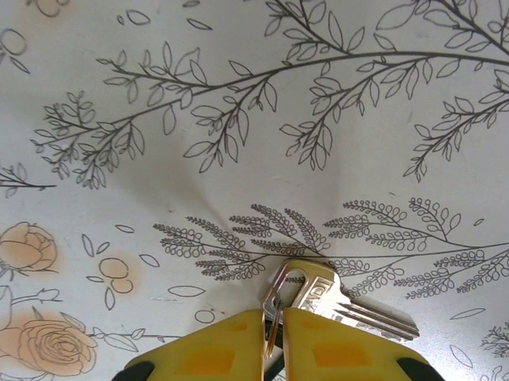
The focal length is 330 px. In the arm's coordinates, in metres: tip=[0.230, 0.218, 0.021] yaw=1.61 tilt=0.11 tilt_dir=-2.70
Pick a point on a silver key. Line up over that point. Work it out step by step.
Silver key: pixel (352, 311)
Going straight down, the gripper lands at: (275, 301)
Error right in the picture ~ 0.024 m
Error up in the picture ~ -0.003 m
Picture right, in the arm's axes = (cos(yaw), sin(yaw)) = (cos(1.61), sin(1.61)) = (-0.039, 0.999)
Picture up, in the arm's axes = (-sin(yaw), cos(yaw)) = (-0.999, -0.039)
Move = error right * picture right + error up * picture up = 0.024 * (-0.039, 0.999) + (-0.003) * (-0.999, -0.039) = (0.002, 0.024) m
Target = tip + move = (0.230, 0.218) + (0.002, 0.024) = (0.232, 0.242) m
Distance to move = sqrt(0.002**2 + 0.024**2) = 0.024 m
Lined up to begin with (within 0.02 m)? 0.024 >= 0.02, so no
